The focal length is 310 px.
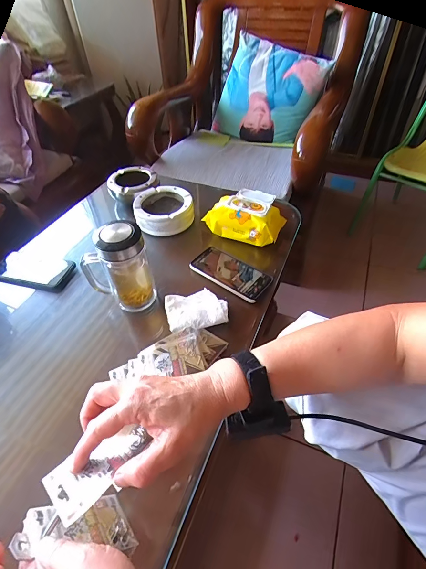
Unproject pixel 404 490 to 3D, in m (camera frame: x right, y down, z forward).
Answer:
(0.230, 0.247, 0.373)

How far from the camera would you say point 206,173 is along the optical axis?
114.1cm

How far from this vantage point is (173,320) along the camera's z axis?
0.549 meters

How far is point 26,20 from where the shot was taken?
1.518 metres

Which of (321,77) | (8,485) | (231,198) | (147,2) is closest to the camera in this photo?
(8,485)

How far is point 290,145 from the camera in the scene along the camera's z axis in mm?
1201

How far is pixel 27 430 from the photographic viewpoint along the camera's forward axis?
0.454 meters

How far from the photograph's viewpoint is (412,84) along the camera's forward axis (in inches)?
54.58

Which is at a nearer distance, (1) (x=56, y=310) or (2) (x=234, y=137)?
(1) (x=56, y=310)

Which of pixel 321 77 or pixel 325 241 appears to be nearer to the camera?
pixel 321 77

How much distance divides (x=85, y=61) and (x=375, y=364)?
7.293 feet

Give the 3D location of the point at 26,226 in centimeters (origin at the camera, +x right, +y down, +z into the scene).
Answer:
(-58.2, -18.2, 97.5)

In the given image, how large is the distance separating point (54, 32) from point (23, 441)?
77.55 inches

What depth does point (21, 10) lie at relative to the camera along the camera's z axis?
1.499 metres

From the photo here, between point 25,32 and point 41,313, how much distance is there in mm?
1723

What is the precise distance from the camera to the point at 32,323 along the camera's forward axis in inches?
22.73

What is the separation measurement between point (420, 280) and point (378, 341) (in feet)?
3.937

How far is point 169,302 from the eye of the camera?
570mm

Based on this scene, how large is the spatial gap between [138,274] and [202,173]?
0.712m

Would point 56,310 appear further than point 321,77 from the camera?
No

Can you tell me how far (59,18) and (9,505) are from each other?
2314 millimetres

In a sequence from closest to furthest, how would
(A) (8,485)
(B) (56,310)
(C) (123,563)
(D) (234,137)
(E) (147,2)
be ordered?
(C) (123,563) → (A) (8,485) → (B) (56,310) → (D) (234,137) → (E) (147,2)

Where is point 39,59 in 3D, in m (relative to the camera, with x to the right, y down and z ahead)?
(-0.897, -1.159, 1.604)
